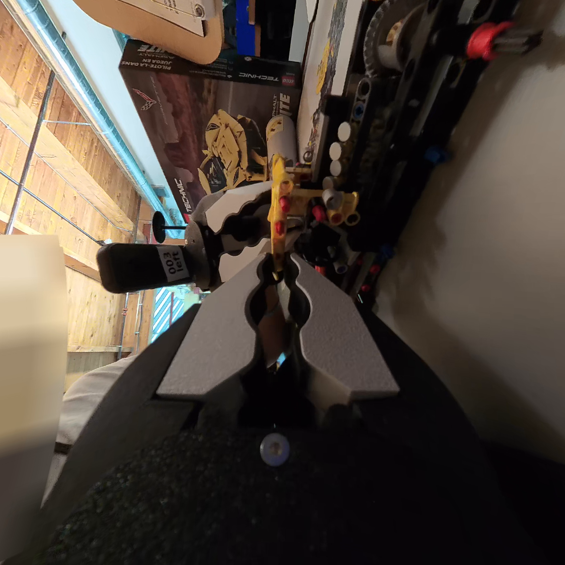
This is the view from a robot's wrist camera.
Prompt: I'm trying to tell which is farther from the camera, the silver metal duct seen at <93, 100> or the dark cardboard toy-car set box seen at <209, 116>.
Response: the silver metal duct

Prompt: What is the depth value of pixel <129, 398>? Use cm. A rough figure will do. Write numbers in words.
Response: six centimetres

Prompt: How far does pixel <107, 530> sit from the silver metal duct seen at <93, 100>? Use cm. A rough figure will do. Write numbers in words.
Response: four hundred thirty-one centimetres

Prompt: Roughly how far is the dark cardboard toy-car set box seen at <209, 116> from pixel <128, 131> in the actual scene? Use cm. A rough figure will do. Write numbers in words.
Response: five hundred twenty-one centimetres

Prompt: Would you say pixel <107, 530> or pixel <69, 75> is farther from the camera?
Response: pixel <69, 75>

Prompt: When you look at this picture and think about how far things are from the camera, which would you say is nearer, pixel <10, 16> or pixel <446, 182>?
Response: pixel <446, 182>

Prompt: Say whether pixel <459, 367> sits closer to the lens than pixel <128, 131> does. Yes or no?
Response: yes

